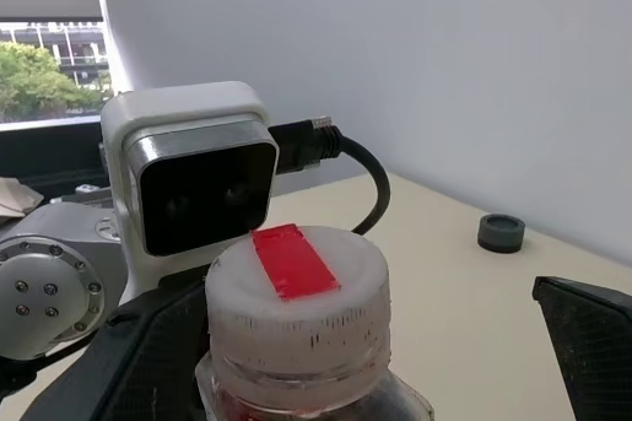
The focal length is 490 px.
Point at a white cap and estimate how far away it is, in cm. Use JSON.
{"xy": [296, 336], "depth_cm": 8.4}
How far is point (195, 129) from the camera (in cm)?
12.5
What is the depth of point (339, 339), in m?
0.09
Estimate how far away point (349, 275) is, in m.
0.09
